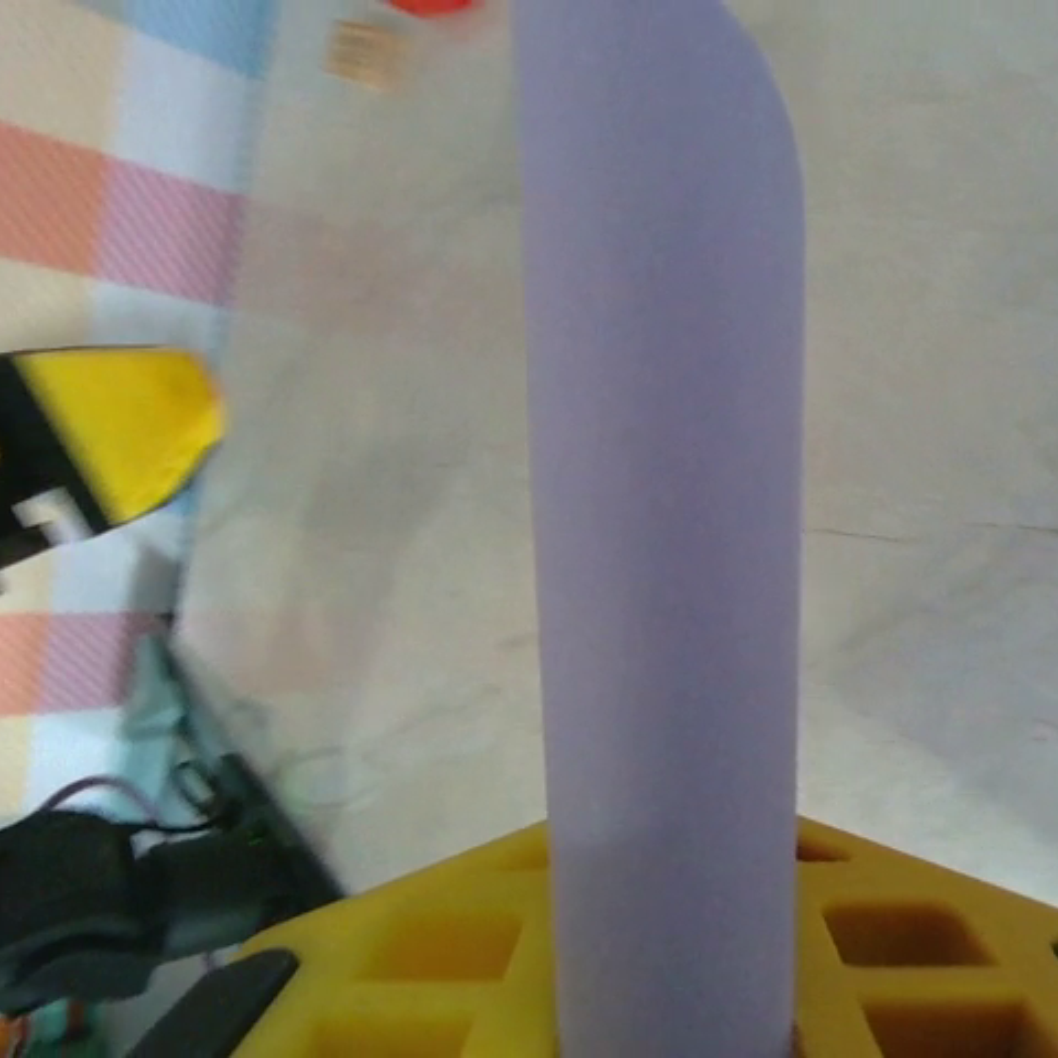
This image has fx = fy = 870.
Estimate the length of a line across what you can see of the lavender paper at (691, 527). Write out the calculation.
Actual size ≈ 1.5 cm
Endpoints: (537, 533), (799, 523)
Size in the image = sqrt((799 - 537)^2 + (533 - 523)^2) = 262 px
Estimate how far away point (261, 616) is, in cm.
55.2
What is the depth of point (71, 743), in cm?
71.2
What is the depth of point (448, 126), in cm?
41.7
